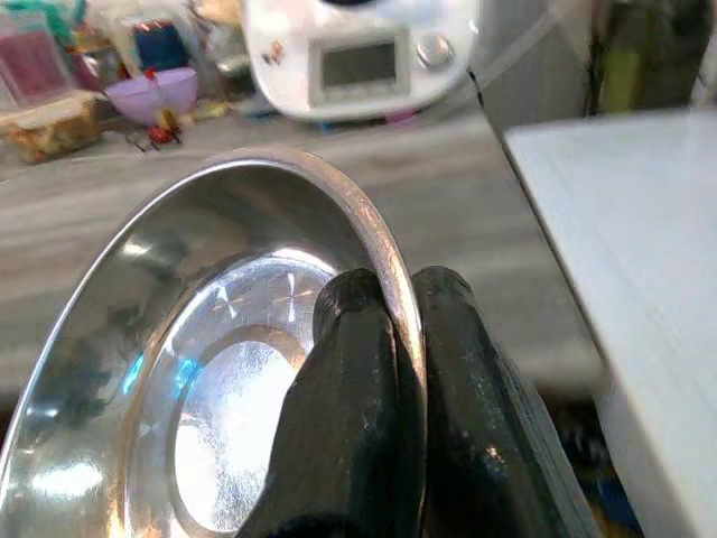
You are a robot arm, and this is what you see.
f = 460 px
* **depth of point (x=17, y=179):** 58.8 cm
* **point (x=669, y=392) depth value:** 18.0 cm
* **farthest of point (x=73, y=202) and point (x=641, y=472):** Point (x=73, y=202)
